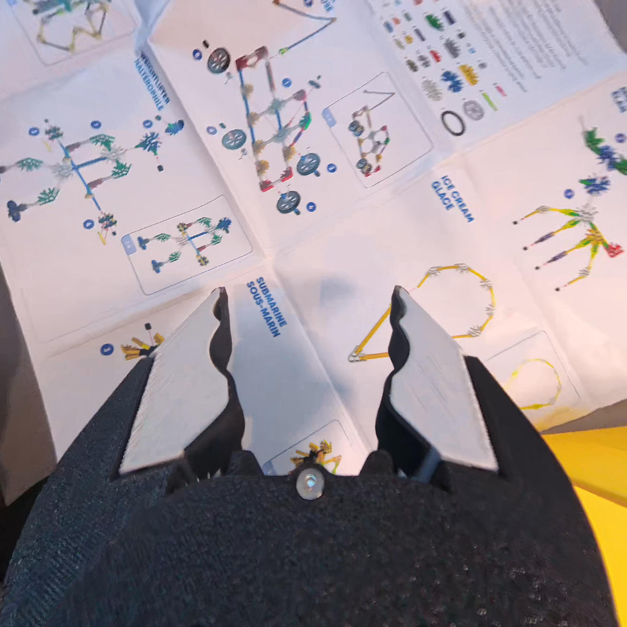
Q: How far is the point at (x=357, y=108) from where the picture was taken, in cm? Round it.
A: 18 centimetres
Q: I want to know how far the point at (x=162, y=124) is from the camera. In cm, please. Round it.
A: 19 centimetres
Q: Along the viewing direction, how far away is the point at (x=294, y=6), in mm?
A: 190 millimetres
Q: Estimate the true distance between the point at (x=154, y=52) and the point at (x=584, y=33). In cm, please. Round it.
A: 30 centimetres
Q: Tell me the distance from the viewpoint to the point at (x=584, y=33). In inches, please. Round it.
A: 7 inches
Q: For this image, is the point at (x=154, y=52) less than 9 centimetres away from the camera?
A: nope
